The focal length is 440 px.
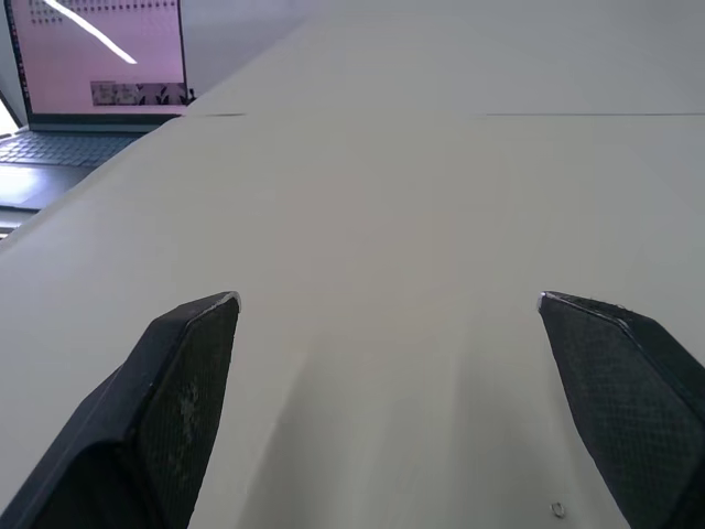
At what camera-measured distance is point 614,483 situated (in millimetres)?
72

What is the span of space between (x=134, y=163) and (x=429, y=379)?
0.835ft

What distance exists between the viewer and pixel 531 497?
0.095 meters

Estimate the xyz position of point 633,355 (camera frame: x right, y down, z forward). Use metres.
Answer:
(0.044, 0.015, 0.068)

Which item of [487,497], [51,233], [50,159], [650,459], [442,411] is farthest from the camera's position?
[50,159]

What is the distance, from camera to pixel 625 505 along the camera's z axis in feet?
0.227

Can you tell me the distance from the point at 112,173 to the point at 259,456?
9.32 inches

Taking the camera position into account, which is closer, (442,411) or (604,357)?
(604,357)

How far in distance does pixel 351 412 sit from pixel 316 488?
0.88 inches

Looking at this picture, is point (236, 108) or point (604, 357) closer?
point (604, 357)

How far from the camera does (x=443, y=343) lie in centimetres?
13.6

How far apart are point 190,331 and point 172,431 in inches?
0.63

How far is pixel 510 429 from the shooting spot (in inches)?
4.30

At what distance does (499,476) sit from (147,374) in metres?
0.082

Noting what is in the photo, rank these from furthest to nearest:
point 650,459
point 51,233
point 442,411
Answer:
point 51,233
point 442,411
point 650,459

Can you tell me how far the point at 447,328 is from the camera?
140 mm

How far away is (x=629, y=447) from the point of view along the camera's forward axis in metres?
0.068

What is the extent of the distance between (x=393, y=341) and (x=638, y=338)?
0.260 ft

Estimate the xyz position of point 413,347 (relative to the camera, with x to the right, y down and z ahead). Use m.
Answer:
(0.019, 0.027, 0.137)

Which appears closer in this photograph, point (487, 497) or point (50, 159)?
point (487, 497)

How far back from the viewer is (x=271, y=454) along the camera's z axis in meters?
0.114

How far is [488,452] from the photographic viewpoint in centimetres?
10.7

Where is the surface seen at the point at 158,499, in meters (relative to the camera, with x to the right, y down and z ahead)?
(-0.027, 0.033, 0.060)
